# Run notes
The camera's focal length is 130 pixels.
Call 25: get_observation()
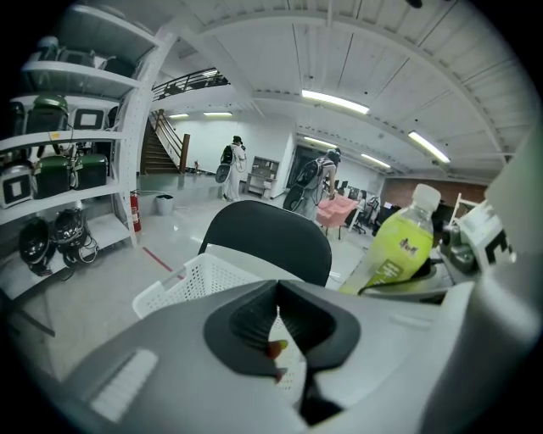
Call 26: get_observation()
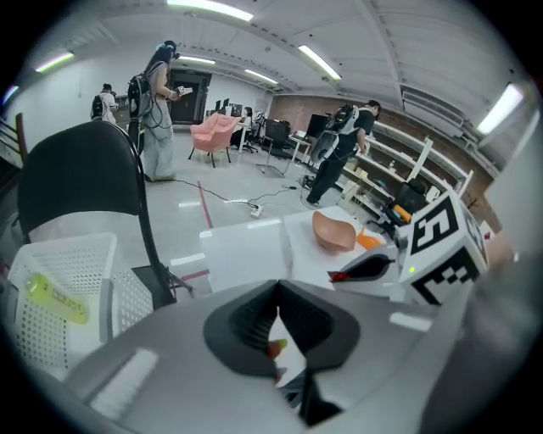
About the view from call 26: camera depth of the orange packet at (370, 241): 0.61 metres
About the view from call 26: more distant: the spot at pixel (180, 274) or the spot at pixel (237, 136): the spot at pixel (237, 136)
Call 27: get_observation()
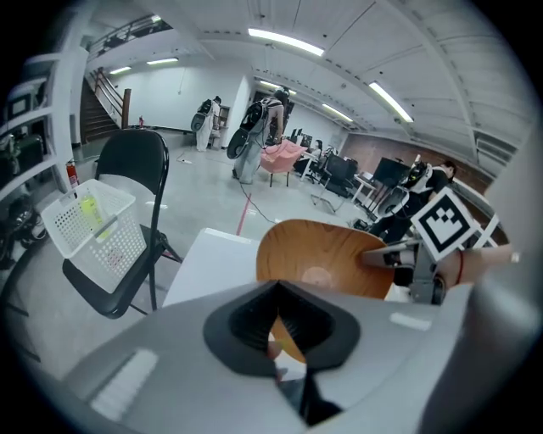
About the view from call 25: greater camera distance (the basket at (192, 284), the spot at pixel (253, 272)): the spot at pixel (253, 272)
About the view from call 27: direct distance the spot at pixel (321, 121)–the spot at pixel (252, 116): 4.80 metres
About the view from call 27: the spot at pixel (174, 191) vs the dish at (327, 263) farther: the spot at pixel (174, 191)
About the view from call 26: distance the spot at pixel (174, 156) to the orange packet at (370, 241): 2.99 metres
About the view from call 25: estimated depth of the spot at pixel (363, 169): 4.62 metres
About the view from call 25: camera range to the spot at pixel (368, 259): 0.13 metres
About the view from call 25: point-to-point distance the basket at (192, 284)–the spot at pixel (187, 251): 1.04 metres
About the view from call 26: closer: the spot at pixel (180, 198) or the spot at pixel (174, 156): the spot at pixel (180, 198)
